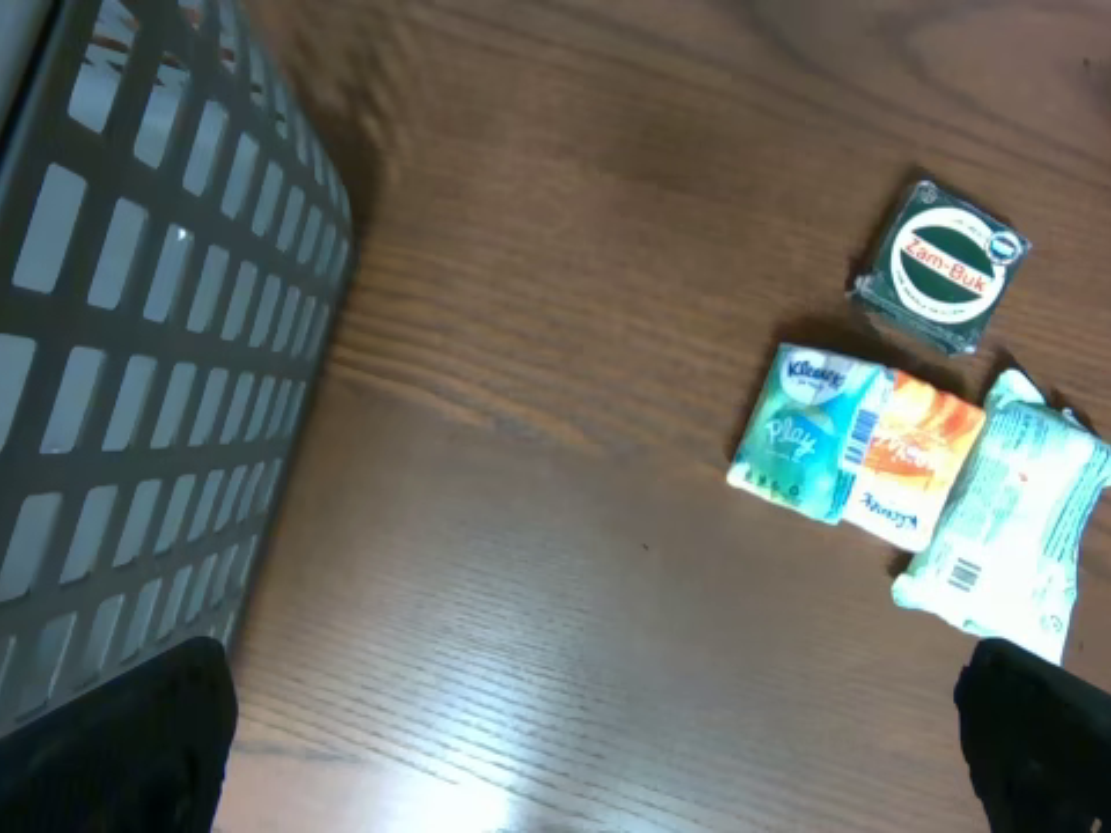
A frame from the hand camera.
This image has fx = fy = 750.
Query: Let's figure out how wide the snack bag near (931, 424) is. Tell me briefly.
Result: Roughly 4.3 cm.
Query: Let's figure out how wide the small green packet near (950, 253) is. Tell me briefly.
Result: Roughly 6.3 cm.
Query: Longest visible extent of the snack bag near (931, 424)? Tell me briefly.
Result: 7.3 cm.
Query: Camera-wise, the grey slotted basket near (61, 496) or the small green packet near (950, 253), which is closer? Answer in a sentence.
Result: That's the grey slotted basket.
Query: How far into the scene is the snack bag near (931, 424), counting from the camera? Answer in a sentence.
Result: The snack bag near (931, 424) sits about 35.1 cm away.
